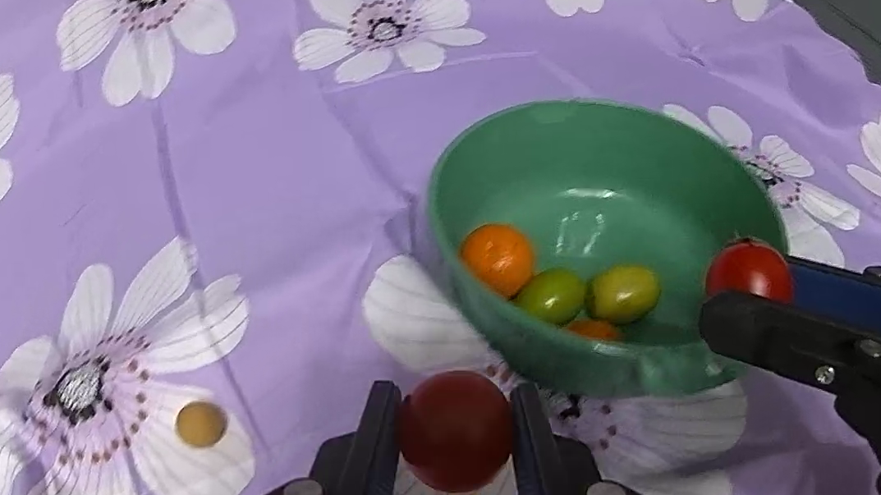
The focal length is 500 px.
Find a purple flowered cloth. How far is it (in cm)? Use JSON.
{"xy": [296, 195], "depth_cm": 36.3}
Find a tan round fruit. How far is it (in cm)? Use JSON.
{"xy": [199, 423], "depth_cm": 23.1}
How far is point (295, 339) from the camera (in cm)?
27.0
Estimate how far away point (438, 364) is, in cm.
25.3
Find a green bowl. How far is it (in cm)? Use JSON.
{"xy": [502, 146], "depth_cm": 31.9}
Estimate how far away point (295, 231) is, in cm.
33.6
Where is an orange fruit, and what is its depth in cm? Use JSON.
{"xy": [497, 258], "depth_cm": 28.2}
